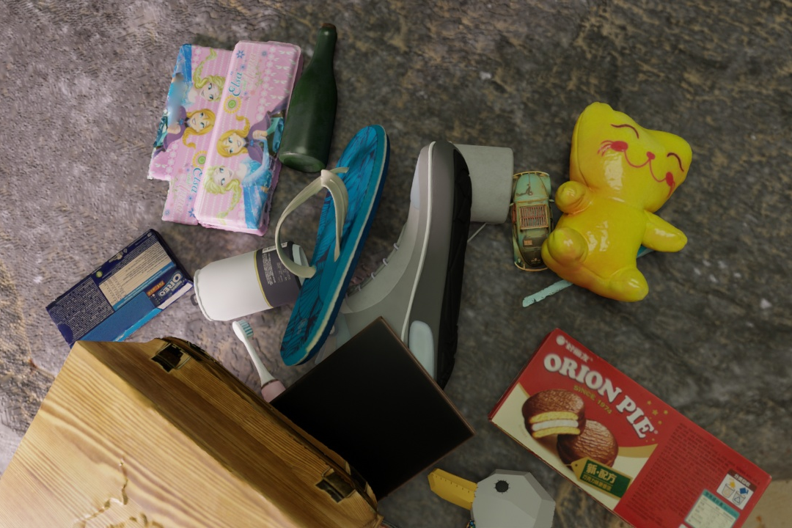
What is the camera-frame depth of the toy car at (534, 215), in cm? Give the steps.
Edge pixels: (529, 171), (533, 271)
Actual span parallel to the image plane ≈ 10.7 cm
Span in pixels = √((533 − 529)² + (271 − 171)²) = 100 px
Focal length ≈ 670 px
Distance from the camera = focal length × actual span ÷ span in pixels = 670 × 10.7 ÷ 100 = 71.7 cm
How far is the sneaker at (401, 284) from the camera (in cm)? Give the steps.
Edge pixels: (454, 146), (413, 353)
Actual span parallel to the image plane ≈ 21.1 cm
Span in pixels = √((454 − 413)² + (353 − 146)²) = 211 px
Distance from the camera = focal length × actual span ÷ span in pixels = 670 × 21.1 ÷ 211 = 67.0 cm
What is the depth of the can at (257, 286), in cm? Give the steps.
Edge pixels: (193, 294), (308, 262)
Actual span parallel to the image plane ≈ 12.8 cm
Span in pixels = √((308 − 193)² + (294 − 262)²) = 119 px
Distance from the camera = focal length × actual span ÷ span in pixels = 670 × 12.8 ÷ 119 = 72.1 cm
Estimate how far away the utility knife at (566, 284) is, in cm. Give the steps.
Edge pixels: (521, 303), (647, 248)
Actual span parallel to the image plane ≈ 14.5 cm
Span in pixels = √((647 − 521)² + (303 − 248)²) = 137 px
Distance from the camera = focal length × actual span ÷ span in pixels = 670 × 14.5 ÷ 137 = 70.9 cm
